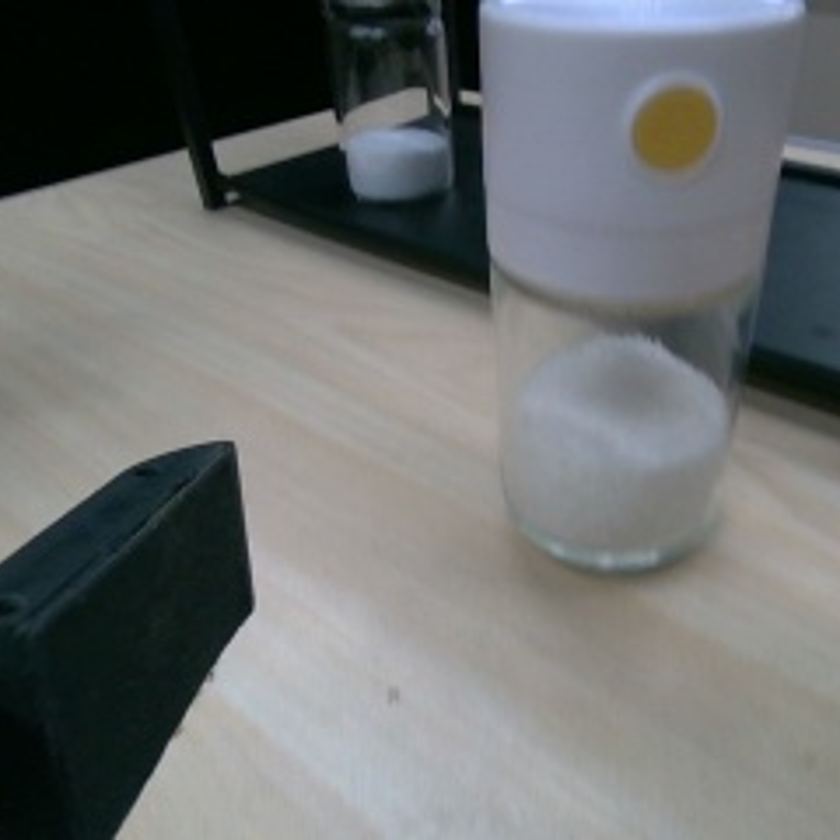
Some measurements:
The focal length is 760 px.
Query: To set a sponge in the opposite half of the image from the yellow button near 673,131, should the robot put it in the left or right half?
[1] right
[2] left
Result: [2]
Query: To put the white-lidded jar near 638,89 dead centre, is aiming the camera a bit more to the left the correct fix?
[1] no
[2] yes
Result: [1]
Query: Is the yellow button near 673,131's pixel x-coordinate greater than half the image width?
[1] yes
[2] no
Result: [1]
